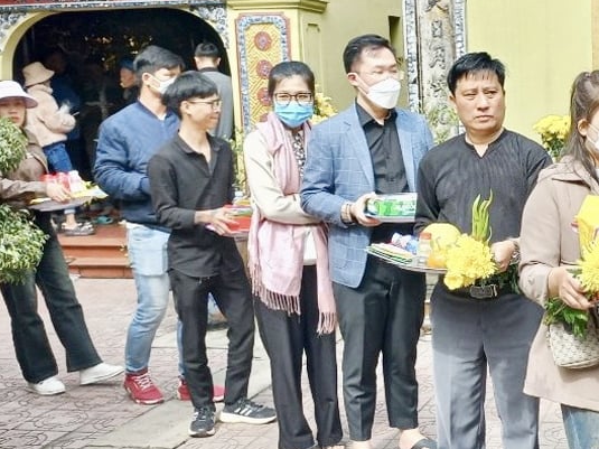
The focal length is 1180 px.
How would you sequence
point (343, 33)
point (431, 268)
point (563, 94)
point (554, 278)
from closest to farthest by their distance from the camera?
1. point (554, 278)
2. point (431, 268)
3. point (563, 94)
4. point (343, 33)

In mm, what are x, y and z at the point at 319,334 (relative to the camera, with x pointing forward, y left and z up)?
(5597, -95, -520)

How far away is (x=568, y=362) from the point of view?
3648mm

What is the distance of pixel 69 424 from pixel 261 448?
4.23 ft

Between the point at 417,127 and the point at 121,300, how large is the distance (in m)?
5.95

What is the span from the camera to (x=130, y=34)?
15579 millimetres

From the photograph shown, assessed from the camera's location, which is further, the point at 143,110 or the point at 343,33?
the point at 343,33

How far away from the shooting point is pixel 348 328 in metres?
5.22

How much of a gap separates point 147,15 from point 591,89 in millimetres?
12191

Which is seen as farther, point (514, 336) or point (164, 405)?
point (164, 405)

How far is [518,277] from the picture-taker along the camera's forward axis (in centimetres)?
412

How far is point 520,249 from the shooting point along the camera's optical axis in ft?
13.0

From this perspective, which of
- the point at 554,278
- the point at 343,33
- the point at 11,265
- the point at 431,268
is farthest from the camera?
the point at 343,33

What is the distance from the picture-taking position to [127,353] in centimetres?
683

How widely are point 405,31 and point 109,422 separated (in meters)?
5.32

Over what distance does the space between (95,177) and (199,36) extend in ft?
29.1

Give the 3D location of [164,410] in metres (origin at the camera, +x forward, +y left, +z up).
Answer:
(6.66, 0.77, -1.05)

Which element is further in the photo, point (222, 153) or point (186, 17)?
point (186, 17)

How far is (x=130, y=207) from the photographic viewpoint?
21.7 feet

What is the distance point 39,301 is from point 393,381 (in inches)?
235

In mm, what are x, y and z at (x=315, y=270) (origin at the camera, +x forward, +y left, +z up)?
(5580, -74, -217)

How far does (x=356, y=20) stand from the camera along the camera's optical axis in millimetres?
14865

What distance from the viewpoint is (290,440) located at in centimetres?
558
